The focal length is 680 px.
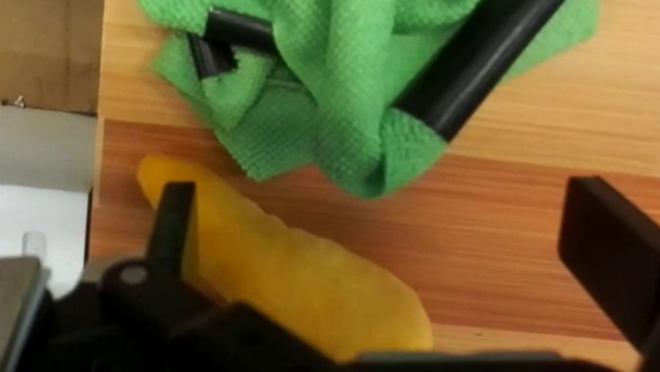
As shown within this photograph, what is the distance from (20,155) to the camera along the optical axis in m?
0.248

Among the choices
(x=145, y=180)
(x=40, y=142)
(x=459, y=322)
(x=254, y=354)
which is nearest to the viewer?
(x=254, y=354)

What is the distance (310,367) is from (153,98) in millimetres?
145

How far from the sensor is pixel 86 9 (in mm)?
296

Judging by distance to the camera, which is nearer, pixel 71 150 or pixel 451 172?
pixel 451 172

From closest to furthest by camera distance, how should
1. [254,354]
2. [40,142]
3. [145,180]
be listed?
[254,354]
[145,180]
[40,142]

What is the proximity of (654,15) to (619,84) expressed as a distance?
0.075 feet

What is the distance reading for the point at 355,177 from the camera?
0.176 meters

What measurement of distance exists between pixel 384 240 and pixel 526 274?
0.050 meters

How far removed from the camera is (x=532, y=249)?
0.773ft

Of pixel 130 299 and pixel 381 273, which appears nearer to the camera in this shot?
pixel 130 299

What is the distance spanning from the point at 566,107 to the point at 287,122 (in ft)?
0.293

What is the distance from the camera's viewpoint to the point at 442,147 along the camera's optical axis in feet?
0.571

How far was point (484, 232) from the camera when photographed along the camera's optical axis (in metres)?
0.232

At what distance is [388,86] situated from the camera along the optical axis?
179 mm

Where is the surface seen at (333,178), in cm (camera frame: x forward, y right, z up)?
(17.9, 0.1, 0.2)

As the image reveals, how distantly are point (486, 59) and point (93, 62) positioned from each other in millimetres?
205

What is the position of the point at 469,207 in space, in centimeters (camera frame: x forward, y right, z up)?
(22.9, 4.6, -0.7)

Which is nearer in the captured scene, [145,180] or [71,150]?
[145,180]

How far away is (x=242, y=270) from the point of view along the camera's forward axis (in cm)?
19.2

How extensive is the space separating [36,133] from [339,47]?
0.172 meters

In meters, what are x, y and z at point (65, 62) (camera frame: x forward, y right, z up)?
(0.308, -0.125, 0.059)

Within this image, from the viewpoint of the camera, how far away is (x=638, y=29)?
21.3 centimetres
